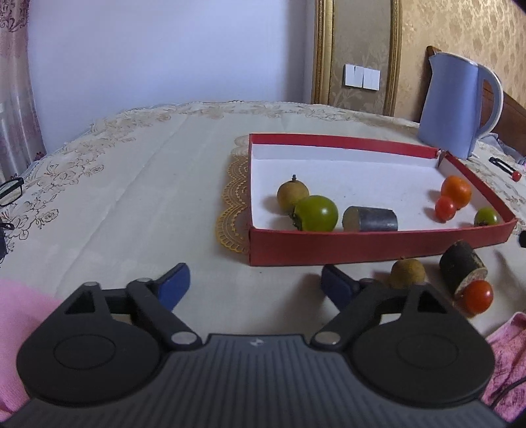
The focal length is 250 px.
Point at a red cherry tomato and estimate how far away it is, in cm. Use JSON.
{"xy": [445, 208], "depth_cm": 20.6}
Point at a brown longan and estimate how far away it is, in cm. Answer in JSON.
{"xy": [291, 194], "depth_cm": 20.9}
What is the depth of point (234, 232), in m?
0.202
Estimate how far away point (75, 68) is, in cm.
68.1
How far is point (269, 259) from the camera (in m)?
0.166
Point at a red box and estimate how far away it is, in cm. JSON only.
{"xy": [378, 250], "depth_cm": 16.2}
